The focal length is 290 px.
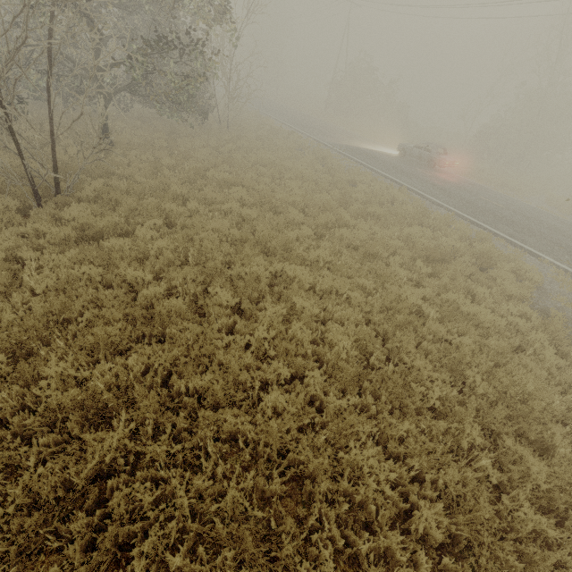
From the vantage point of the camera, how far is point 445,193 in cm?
1541

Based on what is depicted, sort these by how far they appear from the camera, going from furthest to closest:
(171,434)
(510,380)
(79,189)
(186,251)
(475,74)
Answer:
(475,74), (79,189), (186,251), (510,380), (171,434)

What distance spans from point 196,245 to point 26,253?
343 centimetres

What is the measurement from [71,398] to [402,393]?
474 centimetres

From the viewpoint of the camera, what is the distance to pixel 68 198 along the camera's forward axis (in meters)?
7.93

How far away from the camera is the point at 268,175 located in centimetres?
1295

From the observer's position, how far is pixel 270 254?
790 cm

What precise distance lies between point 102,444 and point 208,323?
2564mm

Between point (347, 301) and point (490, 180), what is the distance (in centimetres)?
2089

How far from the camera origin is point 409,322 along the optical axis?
6.02 meters

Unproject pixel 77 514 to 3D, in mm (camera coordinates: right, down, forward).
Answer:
(-2332, 2551, 3195)

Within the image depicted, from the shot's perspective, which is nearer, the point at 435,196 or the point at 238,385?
the point at 238,385

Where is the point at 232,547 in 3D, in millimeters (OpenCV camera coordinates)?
(-570, 2801, 3064)

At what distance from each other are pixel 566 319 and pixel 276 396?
310 inches

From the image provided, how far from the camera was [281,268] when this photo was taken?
22.3 feet

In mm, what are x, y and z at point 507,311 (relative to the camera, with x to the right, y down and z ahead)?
(5586, 643, 7223)

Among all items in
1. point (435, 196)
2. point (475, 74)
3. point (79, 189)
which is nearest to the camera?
point (79, 189)

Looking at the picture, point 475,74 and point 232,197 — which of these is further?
point 475,74

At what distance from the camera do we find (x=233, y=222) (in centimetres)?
889

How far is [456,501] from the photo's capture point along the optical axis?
392cm

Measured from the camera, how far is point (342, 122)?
3462 centimetres

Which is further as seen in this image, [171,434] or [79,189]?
[79,189]
